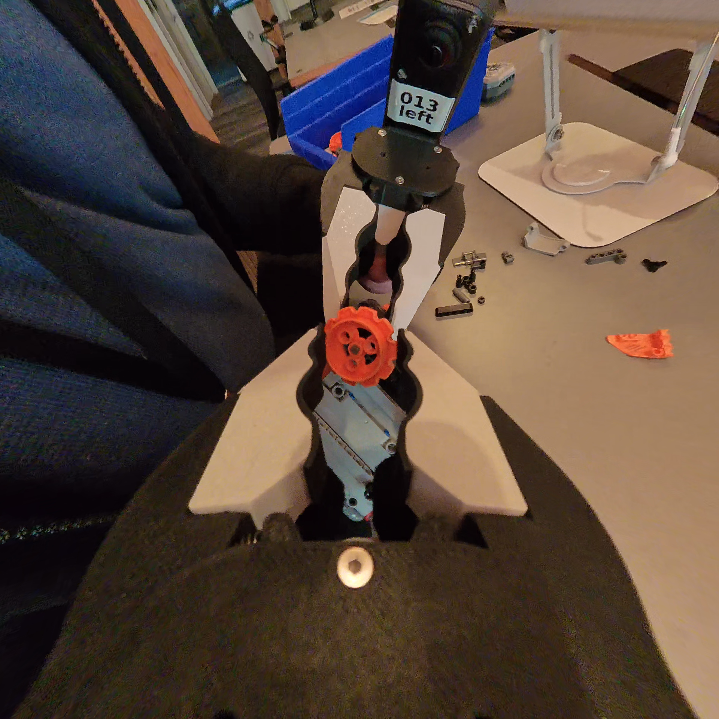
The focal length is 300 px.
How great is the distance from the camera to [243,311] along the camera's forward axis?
251mm

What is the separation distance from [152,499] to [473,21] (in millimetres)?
219

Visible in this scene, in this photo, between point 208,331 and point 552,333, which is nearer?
point 208,331

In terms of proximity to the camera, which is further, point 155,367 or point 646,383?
point 646,383

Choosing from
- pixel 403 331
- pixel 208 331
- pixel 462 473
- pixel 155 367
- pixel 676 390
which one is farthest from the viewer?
pixel 676 390

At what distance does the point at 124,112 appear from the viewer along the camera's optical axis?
0.190 m

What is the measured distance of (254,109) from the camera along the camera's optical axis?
382.0 centimetres

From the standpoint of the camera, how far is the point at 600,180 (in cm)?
36.1

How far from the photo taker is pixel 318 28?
192.0 centimetres

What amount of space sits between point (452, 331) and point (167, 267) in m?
0.258

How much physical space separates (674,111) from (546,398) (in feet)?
1.573

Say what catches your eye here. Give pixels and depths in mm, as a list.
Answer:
- orange wheel [358, 346]: 141 mm
- orange scrap [642, 344]: 262 mm
- table [545, 389]: 267 mm

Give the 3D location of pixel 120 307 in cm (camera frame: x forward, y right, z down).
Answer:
(15.2, -12.1, -2.6)

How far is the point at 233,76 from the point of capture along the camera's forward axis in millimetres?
4614

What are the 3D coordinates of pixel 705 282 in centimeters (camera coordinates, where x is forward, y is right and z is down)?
(27.7, 31.8, -7.1)

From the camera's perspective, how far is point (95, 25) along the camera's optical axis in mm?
178

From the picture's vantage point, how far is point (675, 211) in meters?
0.319

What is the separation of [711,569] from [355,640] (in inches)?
10.92
